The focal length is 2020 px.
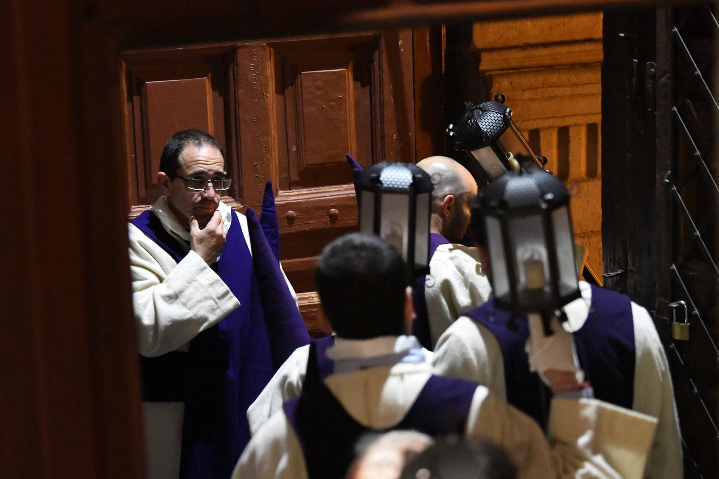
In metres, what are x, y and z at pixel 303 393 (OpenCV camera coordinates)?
(-0.10, 0.28, 3.61)

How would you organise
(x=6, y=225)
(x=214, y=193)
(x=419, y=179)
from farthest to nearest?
(x=214, y=193), (x=419, y=179), (x=6, y=225)

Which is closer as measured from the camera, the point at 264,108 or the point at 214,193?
the point at 214,193

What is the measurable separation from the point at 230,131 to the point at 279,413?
5140mm

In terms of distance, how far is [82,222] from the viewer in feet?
10.7

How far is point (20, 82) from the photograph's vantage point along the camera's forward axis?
316 centimetres

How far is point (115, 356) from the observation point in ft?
10.8

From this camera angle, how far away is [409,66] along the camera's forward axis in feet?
29.0

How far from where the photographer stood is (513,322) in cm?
345

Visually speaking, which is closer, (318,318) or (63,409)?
(63,409)

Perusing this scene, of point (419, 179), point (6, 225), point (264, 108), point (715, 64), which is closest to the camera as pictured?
point (6, 225)

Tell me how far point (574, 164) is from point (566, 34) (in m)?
0.63

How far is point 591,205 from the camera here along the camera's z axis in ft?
28.4

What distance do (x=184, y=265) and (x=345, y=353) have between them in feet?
8.99

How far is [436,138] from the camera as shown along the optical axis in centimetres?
901

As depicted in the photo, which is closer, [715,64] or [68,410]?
[68,410]

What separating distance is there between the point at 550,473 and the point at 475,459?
0.66 meters

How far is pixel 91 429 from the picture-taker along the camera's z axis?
10.9 feet

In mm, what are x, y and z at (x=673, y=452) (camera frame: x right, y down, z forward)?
(631, 427, 4050)

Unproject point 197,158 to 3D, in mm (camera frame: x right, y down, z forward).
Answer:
(-520, -260, 6492)

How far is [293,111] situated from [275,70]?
203 mm

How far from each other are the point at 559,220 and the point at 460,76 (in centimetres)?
533

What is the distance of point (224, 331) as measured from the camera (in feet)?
21.4
